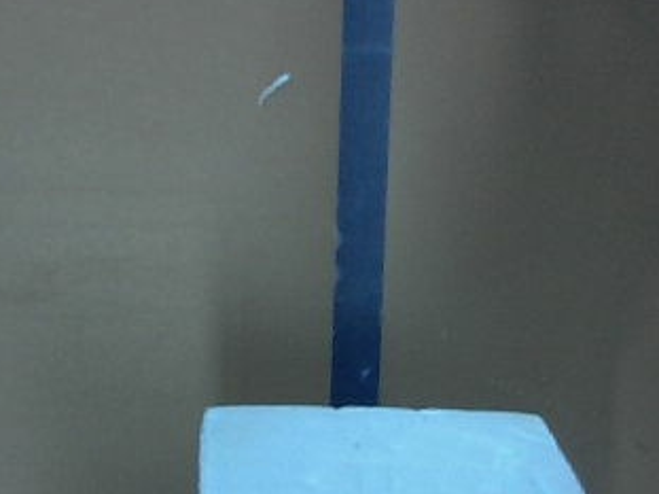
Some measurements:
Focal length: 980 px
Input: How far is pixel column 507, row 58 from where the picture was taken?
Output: About 19.4 centimeters
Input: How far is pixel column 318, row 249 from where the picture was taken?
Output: About 19.8 centimeters
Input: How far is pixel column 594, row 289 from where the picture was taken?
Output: About 20.1 centimeters
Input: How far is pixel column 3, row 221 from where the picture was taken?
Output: About 19.5 centimeters
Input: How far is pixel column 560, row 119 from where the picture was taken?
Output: About 19.6 centimeters
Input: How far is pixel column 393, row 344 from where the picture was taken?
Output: About 20.2 centimeters
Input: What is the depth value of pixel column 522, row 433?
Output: About 17.5 centimeters
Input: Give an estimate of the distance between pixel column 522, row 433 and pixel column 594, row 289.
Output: About 4.1 centimeters
